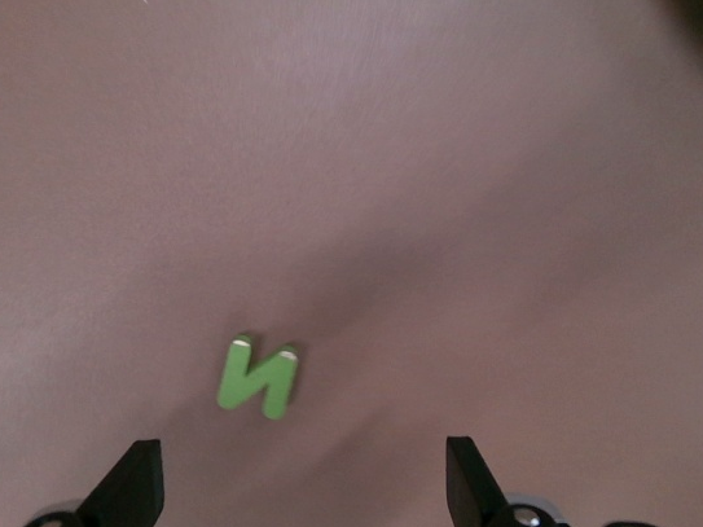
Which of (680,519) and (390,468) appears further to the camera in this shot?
(680,519)

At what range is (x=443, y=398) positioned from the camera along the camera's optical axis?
235mm

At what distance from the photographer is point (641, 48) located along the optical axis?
0.726 feet

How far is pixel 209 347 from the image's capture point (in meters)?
0.219

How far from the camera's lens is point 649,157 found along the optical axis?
0.751ft

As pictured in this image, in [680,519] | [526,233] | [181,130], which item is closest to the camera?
[181,130]

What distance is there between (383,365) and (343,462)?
5.1 centimetres

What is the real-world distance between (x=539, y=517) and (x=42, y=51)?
231 millimetres

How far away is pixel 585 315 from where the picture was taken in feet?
0.777

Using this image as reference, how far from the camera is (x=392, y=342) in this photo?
0.228 m

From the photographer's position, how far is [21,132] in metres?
0.198

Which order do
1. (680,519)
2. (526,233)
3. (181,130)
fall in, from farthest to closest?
(680,519) → (526,233) → (181,130)

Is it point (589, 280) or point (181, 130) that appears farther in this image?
point (589, 280)

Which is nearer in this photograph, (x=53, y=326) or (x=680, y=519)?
(x=53, y=326)

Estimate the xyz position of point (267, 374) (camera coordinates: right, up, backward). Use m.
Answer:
(-0.037, -0.048, -0.216)

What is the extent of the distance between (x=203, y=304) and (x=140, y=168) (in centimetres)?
6.3

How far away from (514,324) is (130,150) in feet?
0.608

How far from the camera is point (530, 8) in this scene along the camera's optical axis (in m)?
0.214

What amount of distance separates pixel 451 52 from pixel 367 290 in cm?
10.8

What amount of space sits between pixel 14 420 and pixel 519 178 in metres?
0.248

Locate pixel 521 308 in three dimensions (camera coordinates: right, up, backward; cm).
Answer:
(7.8, -2.1, -23.3)

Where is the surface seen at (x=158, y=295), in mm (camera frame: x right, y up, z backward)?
(-83, -14, -214)

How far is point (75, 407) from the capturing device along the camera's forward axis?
21.7cm
